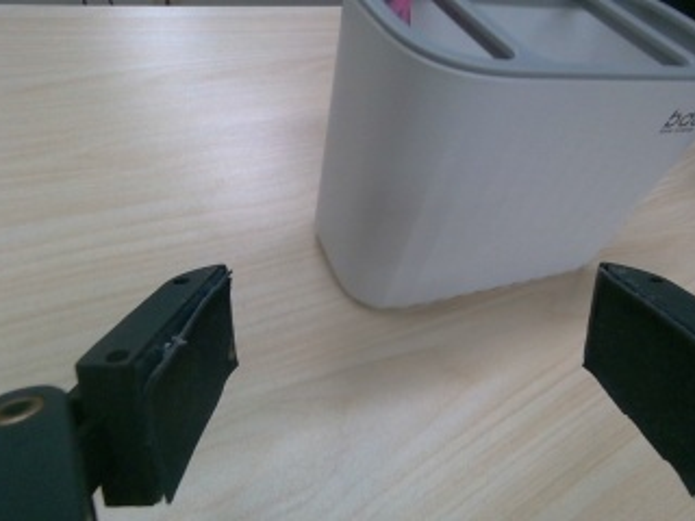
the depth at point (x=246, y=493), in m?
0.147m or so.
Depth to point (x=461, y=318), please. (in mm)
Around 209mm.
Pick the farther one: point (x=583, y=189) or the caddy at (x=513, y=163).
Point (x=583, y=189).
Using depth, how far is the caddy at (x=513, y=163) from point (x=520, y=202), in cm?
Close to 2.3cm.
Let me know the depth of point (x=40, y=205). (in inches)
Looks like 8.3in.
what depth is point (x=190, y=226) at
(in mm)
It's about 216mm away.
